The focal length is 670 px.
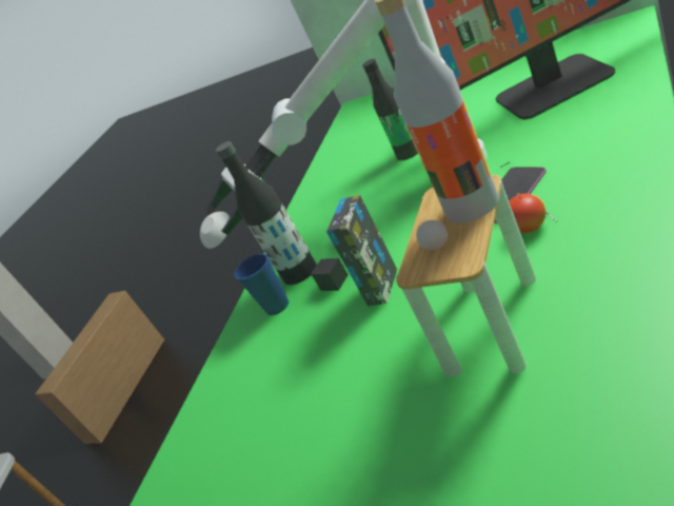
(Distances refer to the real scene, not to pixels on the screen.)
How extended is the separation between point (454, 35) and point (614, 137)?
0.381m

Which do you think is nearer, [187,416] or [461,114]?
[461,114]

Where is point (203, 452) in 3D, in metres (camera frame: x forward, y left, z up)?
(1.040, 0.208, -0.311)

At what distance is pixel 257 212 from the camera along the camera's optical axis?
1208mm

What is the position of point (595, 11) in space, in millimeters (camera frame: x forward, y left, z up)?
(1399, -538, 503)

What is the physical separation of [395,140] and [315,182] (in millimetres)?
241

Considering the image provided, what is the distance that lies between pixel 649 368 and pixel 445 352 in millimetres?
250

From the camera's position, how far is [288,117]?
1.348m

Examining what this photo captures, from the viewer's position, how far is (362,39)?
122.8cm

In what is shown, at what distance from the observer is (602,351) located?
863 millimetres

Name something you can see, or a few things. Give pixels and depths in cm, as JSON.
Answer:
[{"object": "bottle", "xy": [389, 113], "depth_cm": 143.7}, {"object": "bowl", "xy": [213, 229], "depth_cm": 139.6}, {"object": "monitor", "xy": [512, 37], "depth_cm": 139.1}]

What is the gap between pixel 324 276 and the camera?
1211mm

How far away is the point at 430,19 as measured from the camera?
4.394ft

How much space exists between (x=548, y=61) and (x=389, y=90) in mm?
349

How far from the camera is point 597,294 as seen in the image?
942 millimetres

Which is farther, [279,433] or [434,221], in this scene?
[279,433]

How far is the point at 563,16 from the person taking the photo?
1391mm
